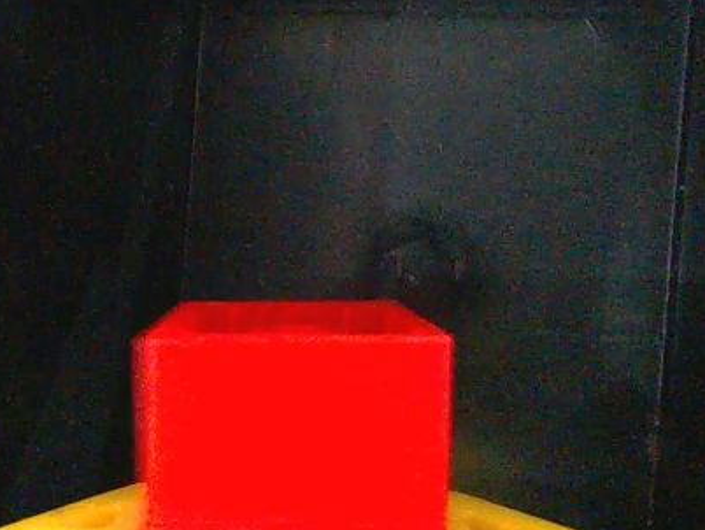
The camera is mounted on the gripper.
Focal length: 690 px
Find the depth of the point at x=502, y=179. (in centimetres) Depth: 14.2 cm.
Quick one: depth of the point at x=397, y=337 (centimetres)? Around 6.9 cm.
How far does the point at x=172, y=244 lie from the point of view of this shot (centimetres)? Around 14.3 cm.
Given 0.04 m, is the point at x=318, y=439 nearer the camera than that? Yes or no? No.
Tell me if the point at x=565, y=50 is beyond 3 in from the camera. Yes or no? Yes.
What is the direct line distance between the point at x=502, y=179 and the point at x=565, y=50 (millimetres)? I'd say 28 mm.
